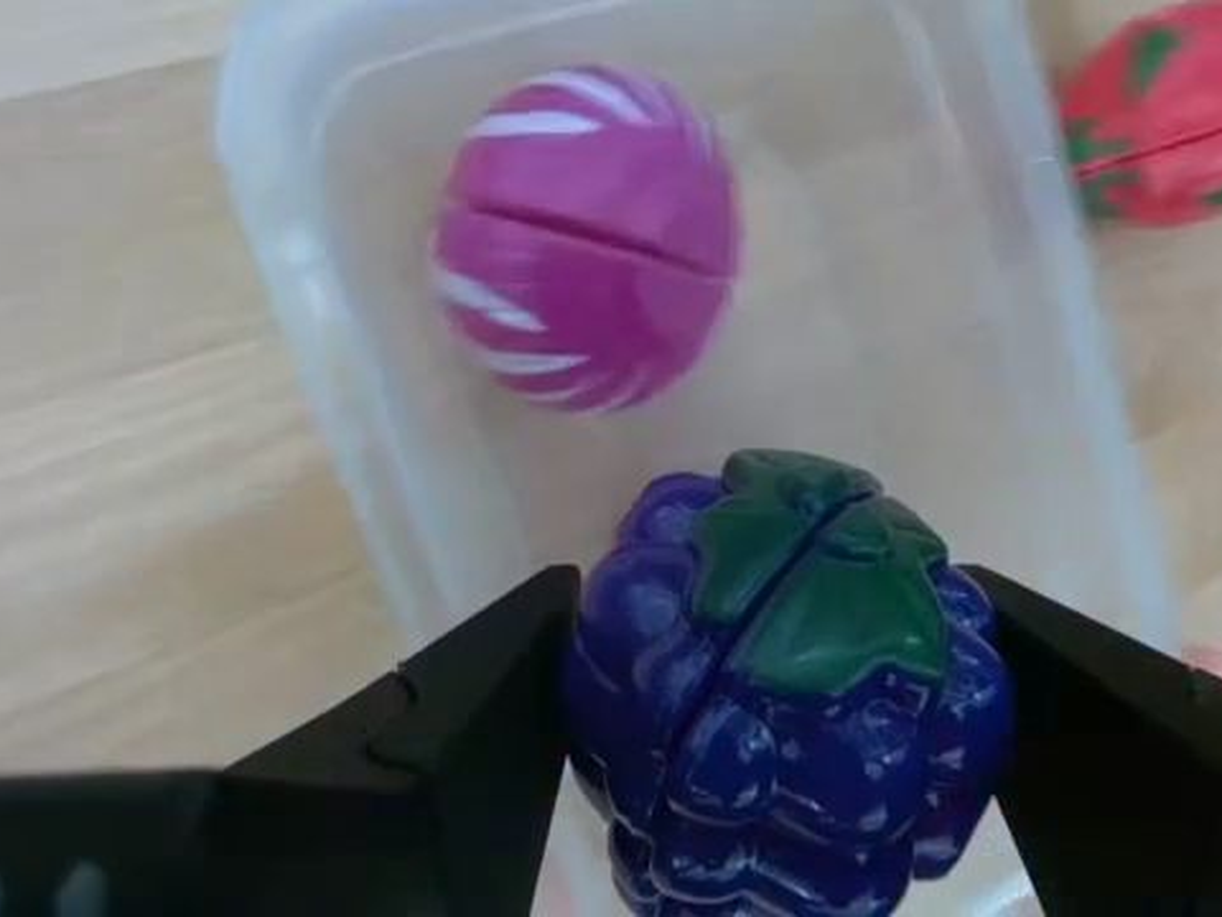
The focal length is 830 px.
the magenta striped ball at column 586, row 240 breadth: 4.7 cm
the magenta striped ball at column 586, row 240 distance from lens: 11.9 cm
